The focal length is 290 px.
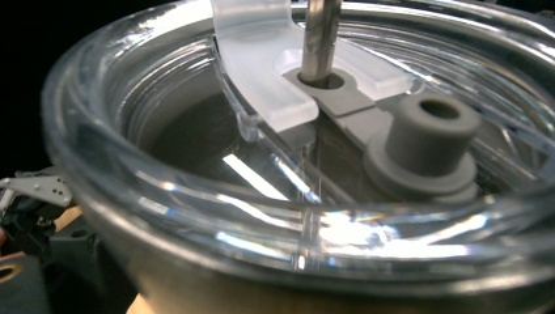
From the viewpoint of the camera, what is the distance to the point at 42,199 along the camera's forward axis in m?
0.38

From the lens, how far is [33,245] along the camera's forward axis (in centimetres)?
37.2

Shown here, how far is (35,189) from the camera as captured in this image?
14.66 inches

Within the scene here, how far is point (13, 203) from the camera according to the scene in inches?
14.33

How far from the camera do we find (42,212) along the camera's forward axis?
0.38m

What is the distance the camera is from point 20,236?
1.205 feet

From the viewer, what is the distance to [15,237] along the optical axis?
367 millimetres
